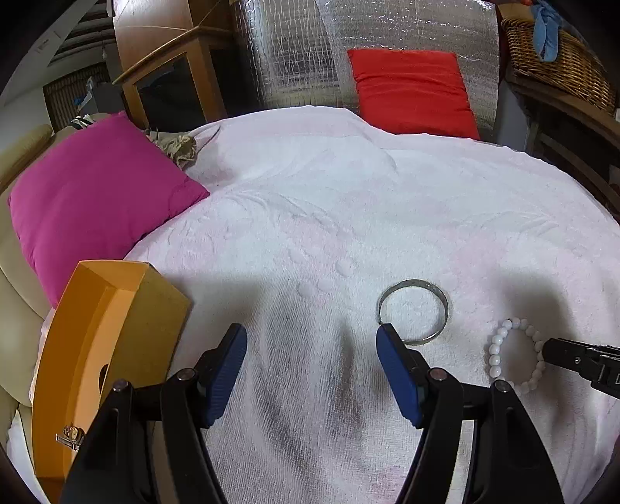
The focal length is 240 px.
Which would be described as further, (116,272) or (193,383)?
(116,272)

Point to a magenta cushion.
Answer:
(93, 202)

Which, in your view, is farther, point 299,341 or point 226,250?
point 226,250

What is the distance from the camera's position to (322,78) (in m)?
0.706

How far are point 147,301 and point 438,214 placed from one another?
1.011ft

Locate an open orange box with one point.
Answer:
[105, 349]

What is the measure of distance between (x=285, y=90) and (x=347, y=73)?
25.8 cm

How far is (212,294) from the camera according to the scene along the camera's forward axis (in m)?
0.222

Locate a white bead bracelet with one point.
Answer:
(515, 355)

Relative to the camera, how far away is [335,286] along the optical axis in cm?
21.0

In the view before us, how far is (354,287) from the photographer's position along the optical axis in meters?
0.206

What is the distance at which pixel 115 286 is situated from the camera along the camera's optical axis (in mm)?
240

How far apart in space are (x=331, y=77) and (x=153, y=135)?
26.33 inches

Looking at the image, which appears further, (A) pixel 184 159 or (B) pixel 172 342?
(A) pixel 184 159

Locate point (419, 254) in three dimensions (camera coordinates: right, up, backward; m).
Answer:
(0.107, 0.012, -0.215)

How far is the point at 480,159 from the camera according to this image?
35.3cm

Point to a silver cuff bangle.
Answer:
[414, 311]

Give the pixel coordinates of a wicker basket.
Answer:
(558, 62)

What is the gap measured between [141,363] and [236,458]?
0.328 ft

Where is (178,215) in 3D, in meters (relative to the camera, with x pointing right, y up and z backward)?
(-0.236, 0.091, -0.374)

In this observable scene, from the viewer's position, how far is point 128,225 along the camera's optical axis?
306 mm

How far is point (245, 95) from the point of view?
762mm

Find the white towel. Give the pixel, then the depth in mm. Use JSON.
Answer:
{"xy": [310, 202], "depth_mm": 310}
